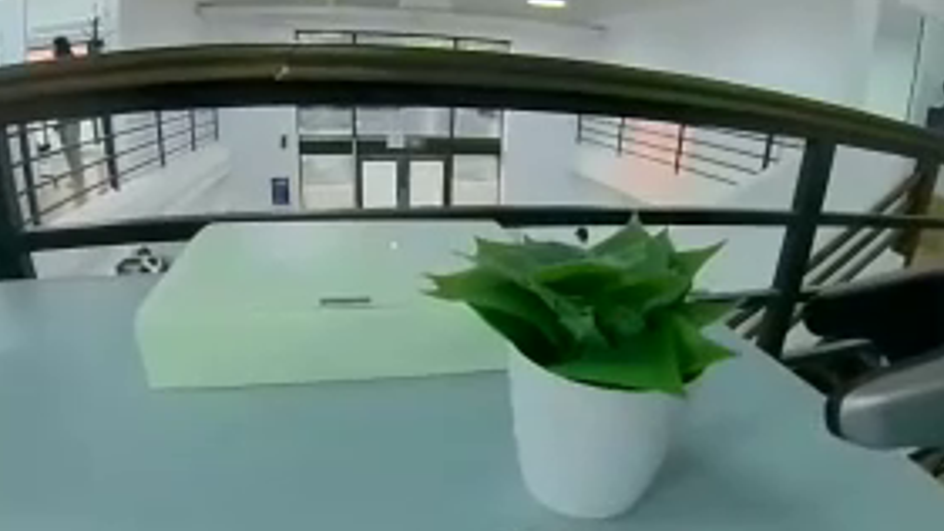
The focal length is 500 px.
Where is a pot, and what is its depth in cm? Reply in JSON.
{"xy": [592, 431], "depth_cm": 23.5}
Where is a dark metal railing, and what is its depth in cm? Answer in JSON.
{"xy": [451, 85], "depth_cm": 63.7}
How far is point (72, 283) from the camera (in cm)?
49.0
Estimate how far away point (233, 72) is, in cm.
54.3
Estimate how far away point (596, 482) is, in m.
0.250
